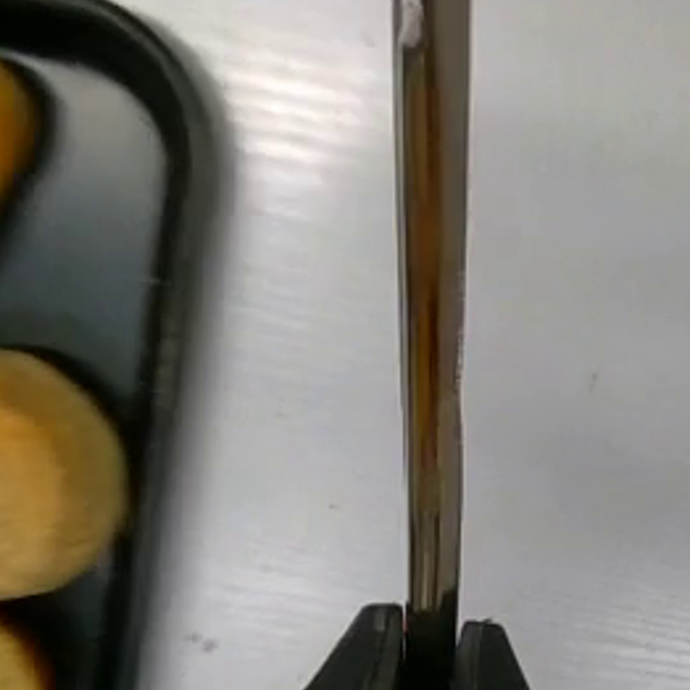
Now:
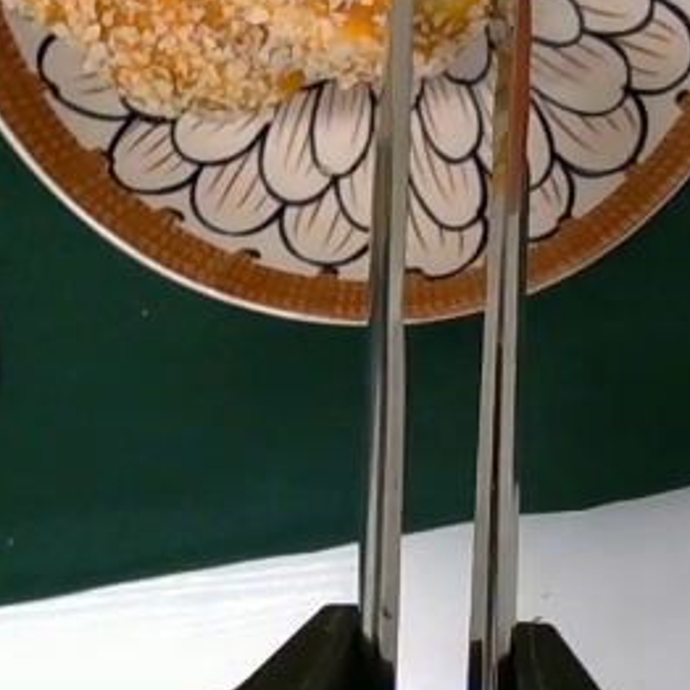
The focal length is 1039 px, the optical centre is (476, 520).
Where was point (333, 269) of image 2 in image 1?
out of view
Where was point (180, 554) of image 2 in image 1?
out of view
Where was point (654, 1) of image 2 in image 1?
out of view
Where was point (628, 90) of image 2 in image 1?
out of view
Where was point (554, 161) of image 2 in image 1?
out of view
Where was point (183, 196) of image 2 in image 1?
out of view
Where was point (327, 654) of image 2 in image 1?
on the gripper
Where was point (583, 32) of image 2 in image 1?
out of view
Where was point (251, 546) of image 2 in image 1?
out of view
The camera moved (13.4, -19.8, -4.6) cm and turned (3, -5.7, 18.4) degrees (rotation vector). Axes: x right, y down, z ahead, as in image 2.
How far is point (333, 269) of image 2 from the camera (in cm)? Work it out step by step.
Same point in image 1: out of view, so can't triangulate
Estimated depth ≈ 26.4 cm
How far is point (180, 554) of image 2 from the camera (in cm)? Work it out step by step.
Same point in image 1: out of view, so can't triangulate
Estimated depth ≈ 30.3 cm
